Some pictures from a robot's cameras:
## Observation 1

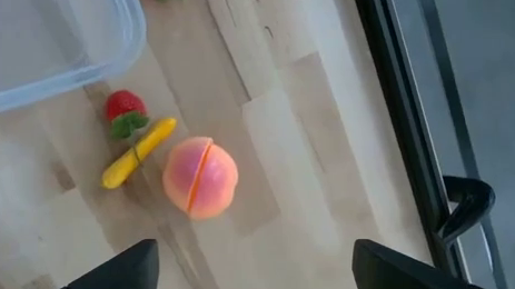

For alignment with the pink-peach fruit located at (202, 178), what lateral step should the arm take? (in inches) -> Left by 1.2 inches.
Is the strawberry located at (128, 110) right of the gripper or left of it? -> Left.
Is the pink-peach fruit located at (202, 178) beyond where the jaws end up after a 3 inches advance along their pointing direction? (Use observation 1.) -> Yes.
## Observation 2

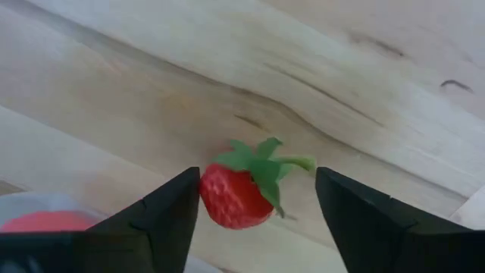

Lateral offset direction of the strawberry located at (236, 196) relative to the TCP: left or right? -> Left.
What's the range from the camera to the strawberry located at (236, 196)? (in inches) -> 3.7 inches.
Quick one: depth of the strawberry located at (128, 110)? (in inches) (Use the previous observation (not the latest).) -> 9.3 inches.
